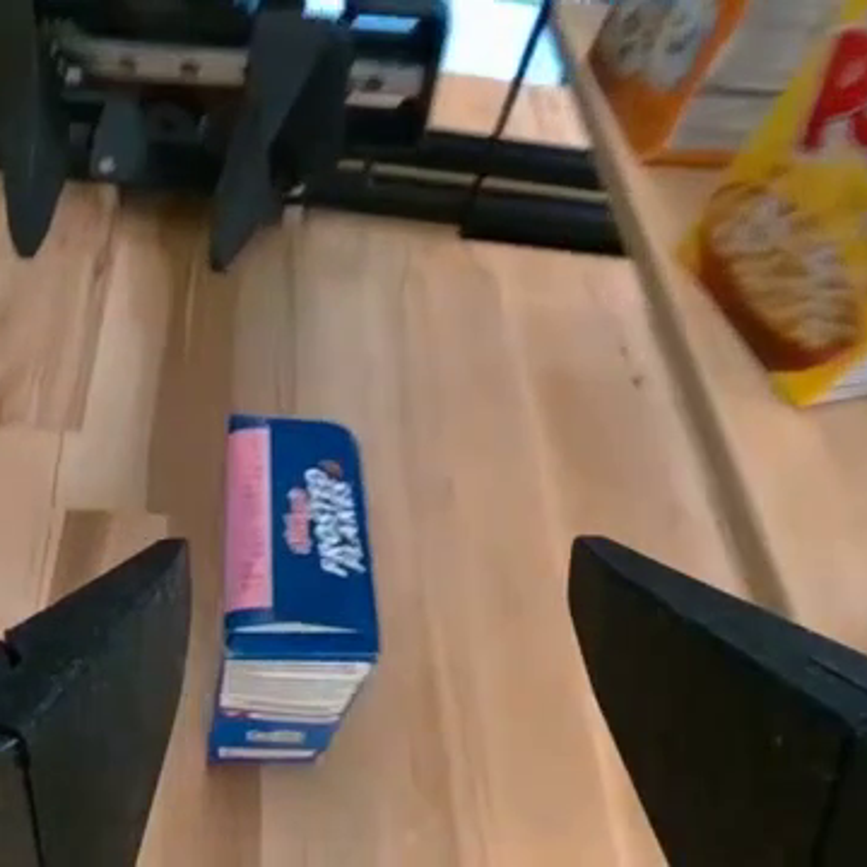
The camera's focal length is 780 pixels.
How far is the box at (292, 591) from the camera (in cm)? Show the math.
Real size: about 3.8 cm
Edges: (226, 588), (375, 596)
Size in pixels = sqrt((375 - 226)^2 + (596 - 588)^2) = 149 px
Distance = focal length * real size / size in pixels = 780 * 3.8 / 149 = 19.9 cm
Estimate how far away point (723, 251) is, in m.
0.249
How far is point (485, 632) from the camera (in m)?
0.338
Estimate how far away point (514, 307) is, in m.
0.463
